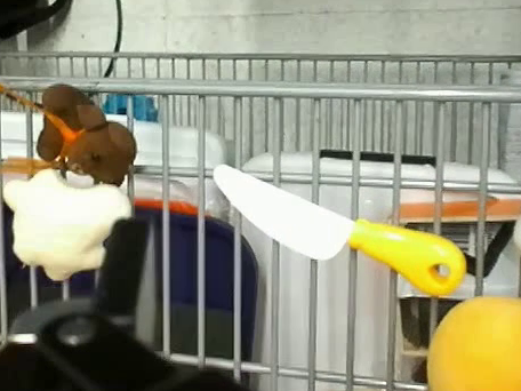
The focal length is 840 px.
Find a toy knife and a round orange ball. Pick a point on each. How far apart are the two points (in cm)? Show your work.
Toy knife: pixel (295, 221), depth ≈ 42.0 cm
Round orange ball: pixel (503, 350), depth ≈ 35.4 cm
Difference in the image plane ≈ 9.7 cm
Depth difference = 42.0 - 35.4 = 6.6 cm
Total distance = sqrt(difference in the image plane^2 + depth difference^2) = sqrt(9.7^2 + 6.6^2) = 11.7 cm
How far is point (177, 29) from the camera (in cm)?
117.2
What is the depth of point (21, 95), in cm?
45.1
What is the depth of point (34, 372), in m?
0.114
